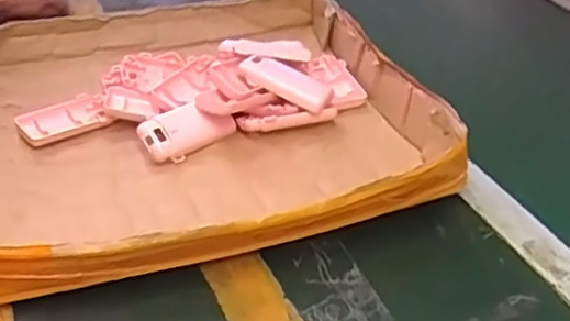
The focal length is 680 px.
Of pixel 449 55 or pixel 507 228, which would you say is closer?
pixel 507 228

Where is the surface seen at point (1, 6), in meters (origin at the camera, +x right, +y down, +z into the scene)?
(-0.295, -0.160, 0.692)

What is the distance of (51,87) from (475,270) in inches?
16.51

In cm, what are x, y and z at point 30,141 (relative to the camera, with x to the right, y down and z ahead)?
(-22.6, -1.7, 59.1)

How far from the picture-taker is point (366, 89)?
0.715 m

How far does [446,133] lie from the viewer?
0.578m

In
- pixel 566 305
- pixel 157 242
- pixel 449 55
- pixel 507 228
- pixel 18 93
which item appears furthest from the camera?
pixel 449 55

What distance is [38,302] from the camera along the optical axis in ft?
1.535

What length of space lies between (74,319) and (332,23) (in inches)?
16.69

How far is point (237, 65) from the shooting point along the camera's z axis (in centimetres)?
64.9

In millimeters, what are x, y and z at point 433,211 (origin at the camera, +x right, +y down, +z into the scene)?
(124, 43, 571)

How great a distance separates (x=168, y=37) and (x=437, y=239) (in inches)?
14.00

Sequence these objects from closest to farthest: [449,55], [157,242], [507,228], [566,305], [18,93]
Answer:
[157,242], [566,305], [507,228], [18,93], [449,55]

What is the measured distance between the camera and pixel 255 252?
20.27 inches

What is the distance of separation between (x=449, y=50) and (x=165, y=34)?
5.033ft

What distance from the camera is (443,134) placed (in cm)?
58.3

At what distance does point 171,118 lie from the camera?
0.595 m

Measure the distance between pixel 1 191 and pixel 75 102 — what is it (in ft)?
0.398

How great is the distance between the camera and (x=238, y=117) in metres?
0.627

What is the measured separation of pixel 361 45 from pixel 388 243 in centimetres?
24.0

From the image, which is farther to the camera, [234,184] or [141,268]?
[234,184]

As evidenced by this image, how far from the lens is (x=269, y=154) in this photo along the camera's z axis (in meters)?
0.613

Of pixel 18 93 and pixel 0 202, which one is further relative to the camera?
pixel 18 93
